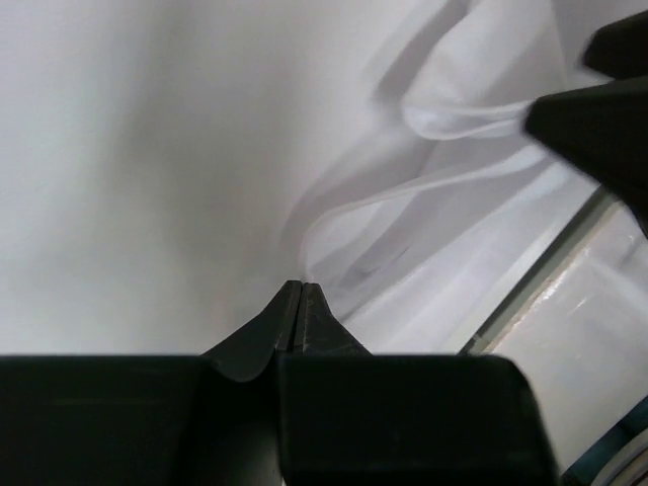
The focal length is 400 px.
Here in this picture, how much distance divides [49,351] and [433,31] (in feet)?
0.563

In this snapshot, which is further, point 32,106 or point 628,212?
point 628,212

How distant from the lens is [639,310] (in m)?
0.381

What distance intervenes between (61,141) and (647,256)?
1.324 ft

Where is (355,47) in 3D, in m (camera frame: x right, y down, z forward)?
(0.013, -0.063, 0.125)

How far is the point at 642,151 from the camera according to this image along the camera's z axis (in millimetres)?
82

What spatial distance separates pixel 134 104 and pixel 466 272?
18.5cm

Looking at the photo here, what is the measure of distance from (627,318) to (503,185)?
0.292 m

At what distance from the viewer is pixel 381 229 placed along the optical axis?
17.3cm

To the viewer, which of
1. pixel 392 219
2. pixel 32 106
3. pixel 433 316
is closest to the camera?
pixel 32 106

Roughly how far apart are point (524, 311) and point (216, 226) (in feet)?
0.778

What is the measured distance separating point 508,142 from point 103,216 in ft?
0.547

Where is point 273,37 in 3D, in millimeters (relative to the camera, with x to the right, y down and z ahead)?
(-12, -60, 113)

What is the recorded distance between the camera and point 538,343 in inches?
12.51

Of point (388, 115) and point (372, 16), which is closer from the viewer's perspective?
point (372, 16)

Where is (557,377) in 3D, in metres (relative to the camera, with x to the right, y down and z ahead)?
(0.234, 0.126, 0.381)

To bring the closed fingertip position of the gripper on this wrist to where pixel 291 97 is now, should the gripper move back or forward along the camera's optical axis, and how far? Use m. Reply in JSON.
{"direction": "back", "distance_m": 0.025}

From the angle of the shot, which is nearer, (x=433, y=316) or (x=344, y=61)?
(x=344, y=61)

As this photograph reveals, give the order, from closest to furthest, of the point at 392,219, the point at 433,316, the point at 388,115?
the point at 388,115, the point at 392,219, the point at 433,316

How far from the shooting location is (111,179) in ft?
0.375

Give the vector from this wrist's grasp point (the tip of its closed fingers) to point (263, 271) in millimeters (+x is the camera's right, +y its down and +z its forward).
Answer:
(-16, -7, 9)

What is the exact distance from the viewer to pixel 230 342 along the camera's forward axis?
0.289 ft

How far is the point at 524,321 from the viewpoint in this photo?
0.287m

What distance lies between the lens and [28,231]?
0.367 feet

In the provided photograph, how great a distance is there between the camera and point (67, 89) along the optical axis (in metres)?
0.098

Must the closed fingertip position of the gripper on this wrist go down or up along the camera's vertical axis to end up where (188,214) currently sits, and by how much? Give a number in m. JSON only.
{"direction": "up", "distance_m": 0.028}

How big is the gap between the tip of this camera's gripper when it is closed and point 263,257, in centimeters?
2.0
